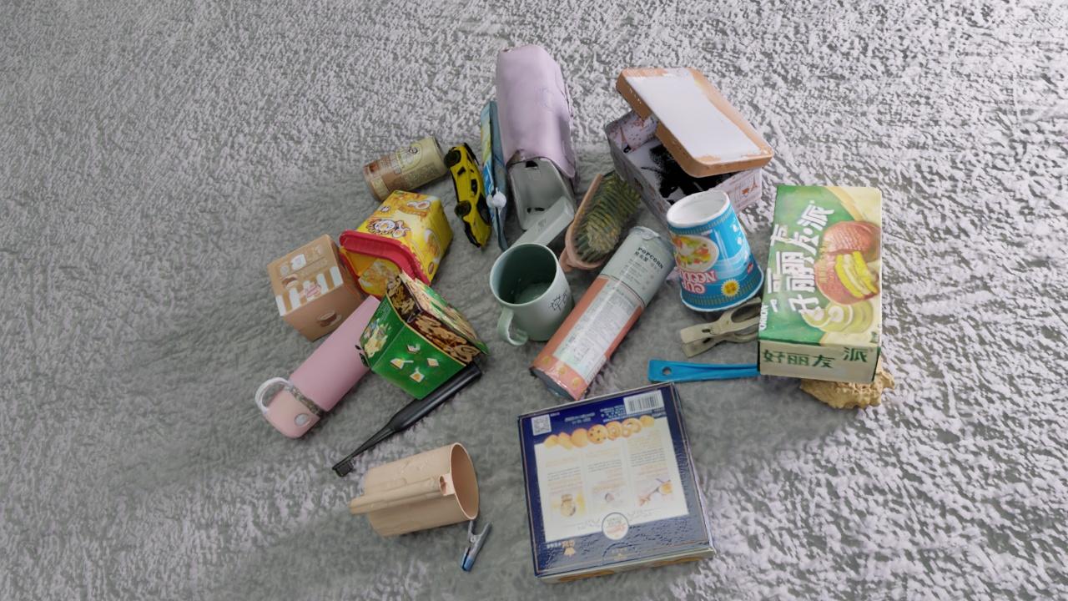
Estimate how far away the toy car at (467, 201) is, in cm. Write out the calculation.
Edge pixels: (458, 145), (481, 247)
Real size ≈ 14.2 cm
Apparent size = √((481 − 458)² + (247 − 145)²) = 105 px
Focal length ≈ 770 px
Depth = focal length × real size ÷ apparent size = 770 × 14.2 ÷ 105 = 104.1 cm
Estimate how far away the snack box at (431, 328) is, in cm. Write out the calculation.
Edge pixels: (395, 278), (486, 353)
Real size ≈ 14.3 cm
Apparent size = √((486 − 395)² + (353 − 278)²) = 118 px
Depth = focal length × real size ÷ apparent size = 770 × 14.3 ÷ 118 = 93.3 cm
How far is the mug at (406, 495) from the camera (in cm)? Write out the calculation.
Edge pixels: (349, 505), (477, 479)
Real size ≈ 14.0 cm
Apparent size = √((477 − 349)² + (505 − 479)²) = 131 px
Depth = focal length × real size ÷ apparent size = 770 × 14.0 ÷ 131 = 82.3 cm
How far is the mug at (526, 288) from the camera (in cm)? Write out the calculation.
Edge pixels: (523, 244), (523, 345)
Real size ≈ 11.9 cm
Apparent size = 345 − 244 = 101 px
Depth = focal length × real size ÷ apparent size = 770 × 11.9 ÷ 101 = 90.7 cm
